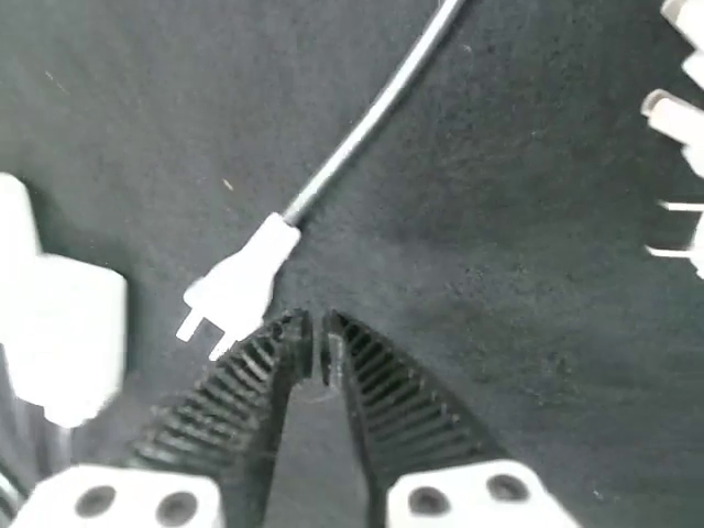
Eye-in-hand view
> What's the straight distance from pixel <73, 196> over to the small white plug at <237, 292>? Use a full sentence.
A string stretched from pixel <73, 196> to the small white plug at <237, 292> would measure 6.4 centimeters.
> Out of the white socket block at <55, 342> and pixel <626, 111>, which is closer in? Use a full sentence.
The white socket block at <55, 342> and pixel <626, 111> differ in depth, and the closer of them is pixel <626, 111>.
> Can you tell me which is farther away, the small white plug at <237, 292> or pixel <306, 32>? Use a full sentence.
Comparing the small white plug at <237, 292> with pixel <306, 32>, the object at greater depth is the small white plug at <237, 292>.
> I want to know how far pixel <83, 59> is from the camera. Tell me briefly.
From the lens, pixel <83, 59> is about 15.0 centimeters away.
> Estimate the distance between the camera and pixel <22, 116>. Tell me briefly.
The camera's distance to pixel <22, 116> comes out to 16.1 centimeters.
